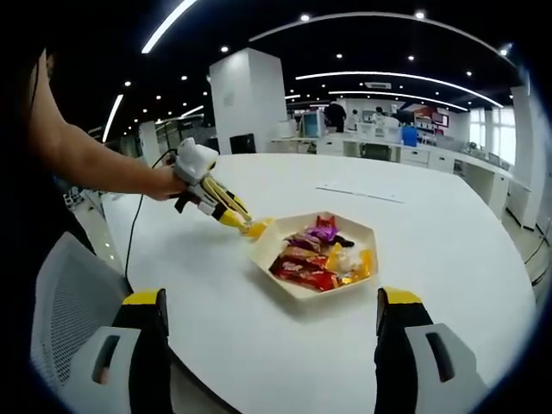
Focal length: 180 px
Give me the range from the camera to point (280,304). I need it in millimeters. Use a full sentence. From the viewpoint of this photo, point (280,304) is 222 mm away.
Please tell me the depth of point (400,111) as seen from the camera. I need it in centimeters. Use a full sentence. Point (400,111) appears at a camera distance of 369.4 cm.
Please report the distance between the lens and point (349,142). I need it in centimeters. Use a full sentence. Point (349,142) is at a depth of 235.9 cm.
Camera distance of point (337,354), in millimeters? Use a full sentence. The z-distance from the camera to point (337,354) is 144 mm.
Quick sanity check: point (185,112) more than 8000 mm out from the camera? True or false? False.
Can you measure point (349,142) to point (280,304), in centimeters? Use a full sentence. Between point (349,142) and point (280,304), the distance is 265.7 cm.
